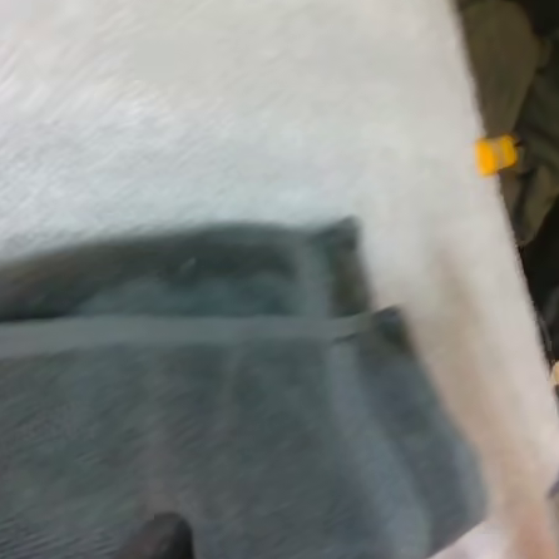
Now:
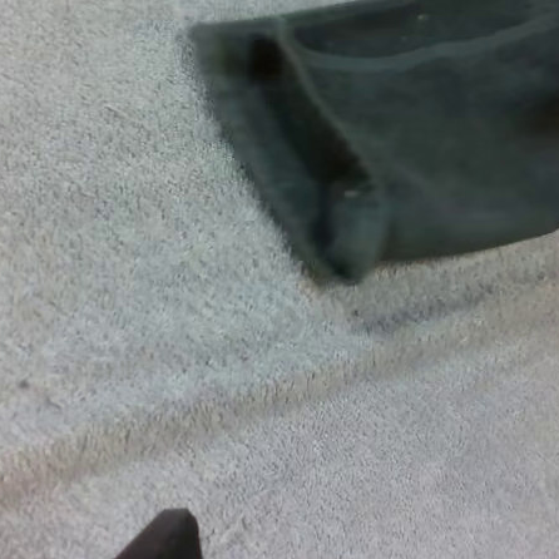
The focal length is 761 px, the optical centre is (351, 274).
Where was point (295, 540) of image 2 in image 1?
out of view
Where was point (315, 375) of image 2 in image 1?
out of view
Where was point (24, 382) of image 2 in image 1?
out of view
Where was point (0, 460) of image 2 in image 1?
out of view
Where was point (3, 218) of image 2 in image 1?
out of view
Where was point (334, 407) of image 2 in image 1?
out of view
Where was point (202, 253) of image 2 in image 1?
out of view
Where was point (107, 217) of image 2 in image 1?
out of view
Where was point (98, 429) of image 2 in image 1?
out of view
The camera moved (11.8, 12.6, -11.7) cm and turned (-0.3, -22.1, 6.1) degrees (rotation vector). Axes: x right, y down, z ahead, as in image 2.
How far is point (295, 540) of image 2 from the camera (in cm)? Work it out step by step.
Same point in image 1: out of view, so can't triangulate
Depth ≈ 33.1 cm
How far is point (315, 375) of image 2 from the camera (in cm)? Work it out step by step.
Same point in image 1: out of view, so can't triangulate
Depth ≈ 36.2 cm
